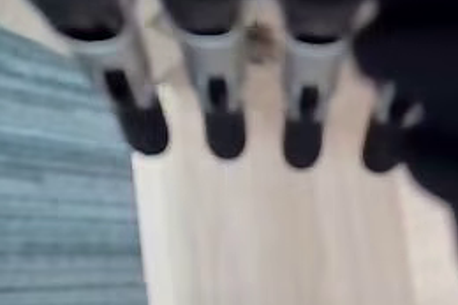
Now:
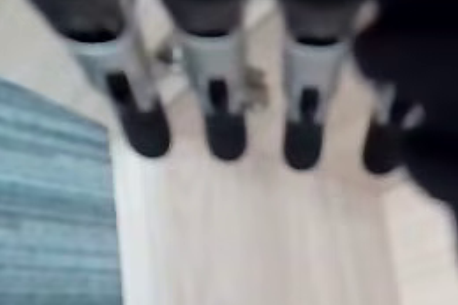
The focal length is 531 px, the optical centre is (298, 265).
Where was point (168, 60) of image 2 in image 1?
hidden
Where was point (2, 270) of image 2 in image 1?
[30, 221]
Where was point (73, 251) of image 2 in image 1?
[94, 202]
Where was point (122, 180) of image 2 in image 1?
hidden
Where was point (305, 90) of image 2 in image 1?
on the gripper
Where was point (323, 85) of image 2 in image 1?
on the gripper
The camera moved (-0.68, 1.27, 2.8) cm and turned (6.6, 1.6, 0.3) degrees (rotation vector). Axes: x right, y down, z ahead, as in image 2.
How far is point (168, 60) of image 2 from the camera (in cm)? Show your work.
Same point in image 1: hidden, so can't triangulate
Estimated depth ≈ 39.7 cm
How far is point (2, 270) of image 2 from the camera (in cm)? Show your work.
Same point in image 1: (30, 221)
Lens distortion: small
Corrected for the turn = (30, 221) rotated by (-6.6, -1.6, -0.3) degrees = (12, 284)
Shift in y = 284 − 270 = 14 px
Pixels from centre = 284 − 265 = 19 px
Depth = (focal length × move down − pixels from centre × move ahead) ÷ shift = (531 × 1.27 − 19 × 2.8) ÷ 14 = (674.37 − 53.2) ÷ 14 = 621.17 ÷ 14 = 44.4 cm
